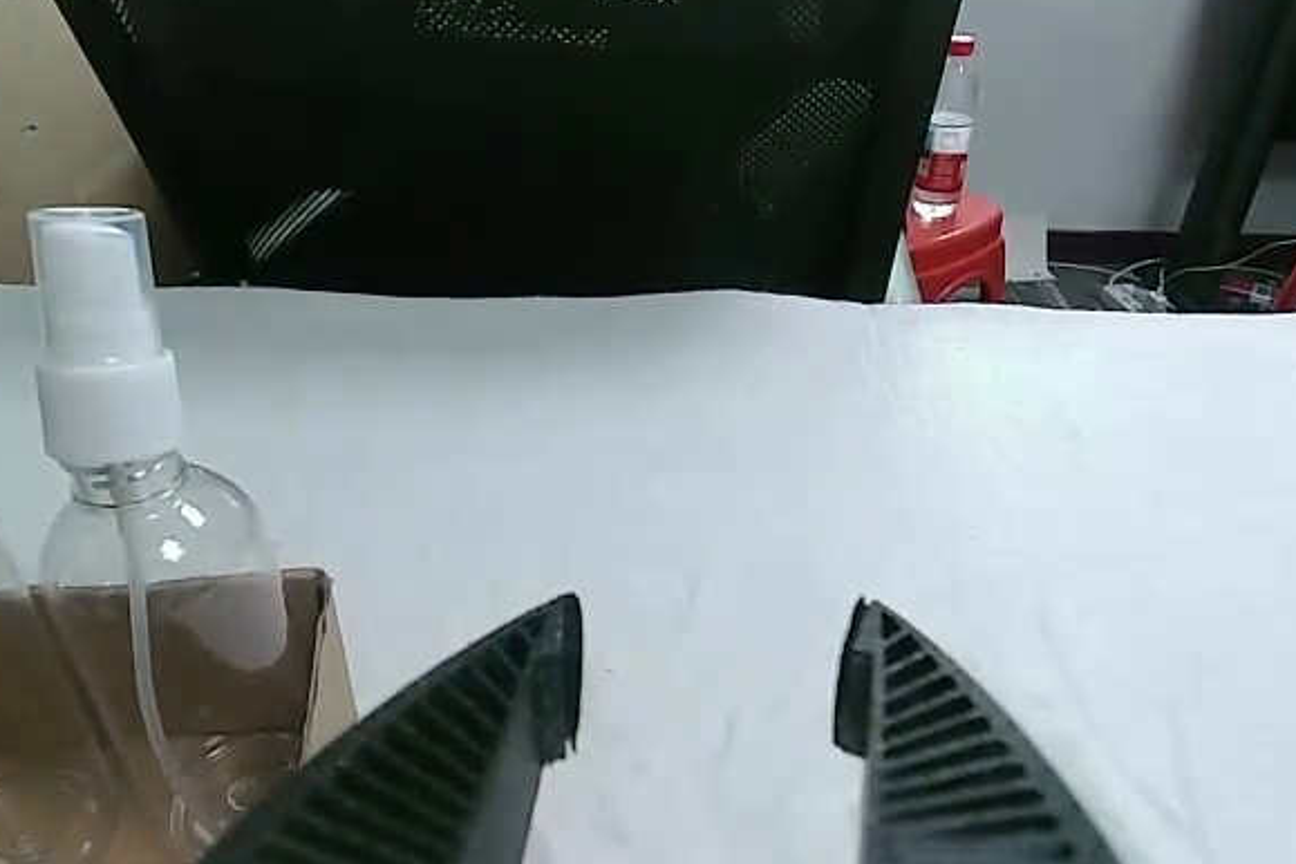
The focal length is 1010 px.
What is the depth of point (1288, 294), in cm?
146.0
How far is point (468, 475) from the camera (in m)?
0.354
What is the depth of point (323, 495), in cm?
34.5
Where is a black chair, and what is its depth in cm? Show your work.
Location: (498, 92)
Endpoints: (121, 118), (927, 118)
Size in pixels = 927 - 121 = 806 px
True size ≈ 45.2 cm
Distance from the camera = focal length × true size / size in pixels = 1010 × 45.2 / 806 = 56.6 cm
